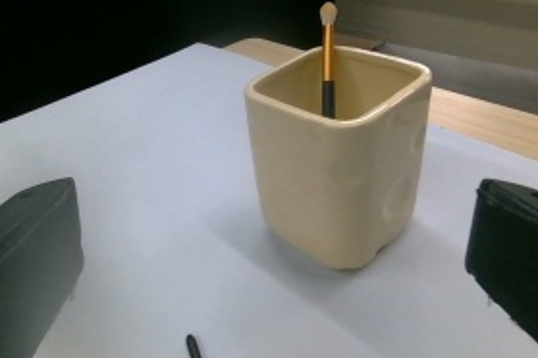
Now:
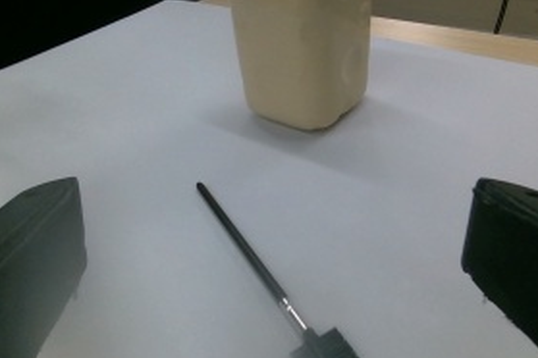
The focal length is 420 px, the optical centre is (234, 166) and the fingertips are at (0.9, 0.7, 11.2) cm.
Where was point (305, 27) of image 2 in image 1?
[338, 164]
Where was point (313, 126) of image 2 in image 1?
[341, 266]
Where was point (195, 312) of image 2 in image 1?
out of view
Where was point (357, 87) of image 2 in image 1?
[401, 220]
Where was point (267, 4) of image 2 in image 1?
[290, 128]
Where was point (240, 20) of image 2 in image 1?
[256, 136]
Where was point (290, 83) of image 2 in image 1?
[314, 218]
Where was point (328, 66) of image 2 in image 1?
[365, 206]
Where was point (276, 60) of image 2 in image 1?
[299, 189]
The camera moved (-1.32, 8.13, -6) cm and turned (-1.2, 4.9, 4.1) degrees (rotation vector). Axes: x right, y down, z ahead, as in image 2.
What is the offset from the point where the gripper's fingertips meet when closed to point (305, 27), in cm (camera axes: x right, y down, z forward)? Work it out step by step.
Same point in image 1: (338, 164)
Lens distortion: small
With the camera's turn undone = (338, 164) rotated by (1.2, -4.9, -4.1) degrees = (300, 149)
Shift in y = 149 − 27 = 122 px
Pixels from centre = 149 − 166 = -17 px
Depth = (focal length × move down − pixels from centre × move ahead) ÷ shift = (420 × 8.13 − (-17) × (-6)) ÷ 122 = (3414.6 − 102) ÷ 122 = 3312.6 ÷ 122 = 27.2 cm
Right of the camera = (x − centre x) × depth ÷ focal length = (305 − 234) × 27.2 ÷ 420 = 4.6 cm
Down from the camera = (y − centre y) × depth ÷ focal length = (27 − 166) × 27.2 ÷ 420 = -9.0 cm
Offset = (right, down, depth) − fingertips = (4.6, -9.0, 27.2) − (0.9, 0.7, 11.2) = (3.7, -9.7, 16.0) cm
Would the fingertips close on that exact spot? no
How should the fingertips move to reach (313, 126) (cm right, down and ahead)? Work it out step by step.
Same point in image 1: (341, 266)
Lens distortion: small
With the camera's turn undone = (341, 266) rotated by (1.2, -4.9, -4.1) degrees = (309, 249)
Shift in y = 249 − 126 = 123 px
Pixels from centre = 249 − 166 = 83 px
Depth = (focal length × move down − pixels from centre × move ahead) ÷ shift = (420 × 8.13 − 83 × (-6)) ÷ 123 = (3414.6 − (-498)) ÷ 123 = 3912.6 ÷ 123 = 31.8 cm
Right of the camera = (x − centre x) × depth ÷ focal length = (313 − 234) × 31.8 ÷ 420 = 6.0 cm
Down from the camera = (y − centre y) × depth ÷ focal length = (126 − 166) × 31.8 ÷ 420 = -3.0 cm
Offset = (right, down, depth) − fingertips = (6.0, -3.0, 31.8) − (0.9, 0.7, 11.2) = (5.1, -3.7, 20.6) cm
Would the fingertips close on that exact spot? no
